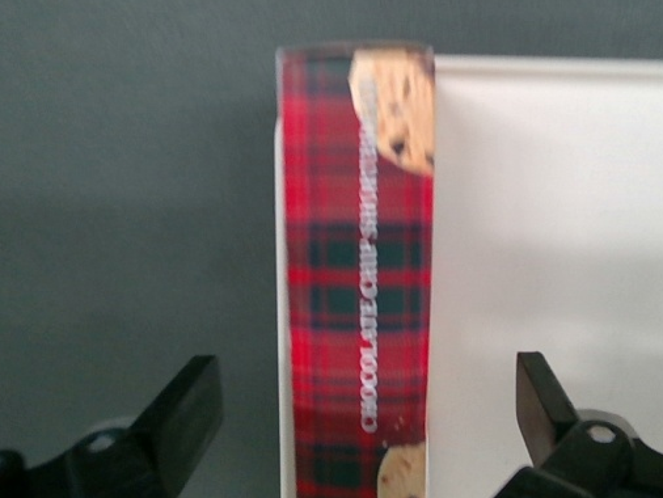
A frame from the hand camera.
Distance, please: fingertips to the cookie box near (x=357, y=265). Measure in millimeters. 40 mm.
